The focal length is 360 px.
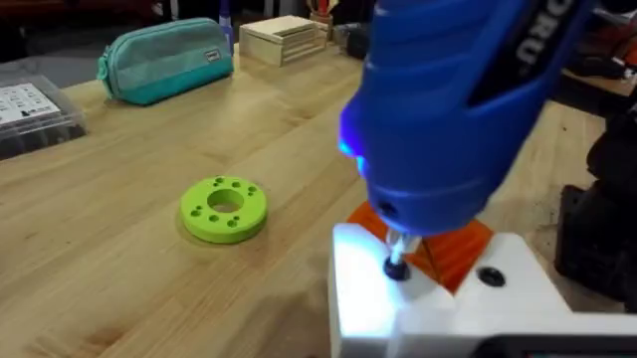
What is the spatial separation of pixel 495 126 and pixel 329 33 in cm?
91.0

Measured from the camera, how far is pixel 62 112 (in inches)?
17.58

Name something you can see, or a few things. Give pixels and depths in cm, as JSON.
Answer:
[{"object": "screwdriver", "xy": [453, 109], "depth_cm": 8.3}, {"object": "teal pouch", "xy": [163, 61], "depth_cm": 56.5}]

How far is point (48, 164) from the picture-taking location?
416mm

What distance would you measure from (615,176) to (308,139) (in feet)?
1.20

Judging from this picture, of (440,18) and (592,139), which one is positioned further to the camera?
(592,139)

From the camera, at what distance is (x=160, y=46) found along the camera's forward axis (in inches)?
21.76

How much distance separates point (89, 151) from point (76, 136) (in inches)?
1.48

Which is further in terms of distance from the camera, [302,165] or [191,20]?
[191,20]

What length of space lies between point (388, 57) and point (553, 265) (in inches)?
16.99

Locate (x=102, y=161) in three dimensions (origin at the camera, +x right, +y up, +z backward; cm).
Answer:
(-25.6, 2.5, -43.5)

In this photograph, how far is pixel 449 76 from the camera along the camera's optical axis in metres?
0.08

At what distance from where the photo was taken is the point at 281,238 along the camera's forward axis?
1.250 ft

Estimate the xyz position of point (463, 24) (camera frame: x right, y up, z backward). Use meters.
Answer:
(0.031, 0.033, -0.077)

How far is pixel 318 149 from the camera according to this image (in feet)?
1.73

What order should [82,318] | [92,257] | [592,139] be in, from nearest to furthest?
[82,318]
[92,257]
[592,139]

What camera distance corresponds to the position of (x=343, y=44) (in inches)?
35.82

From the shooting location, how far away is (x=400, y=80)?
8.7 cm
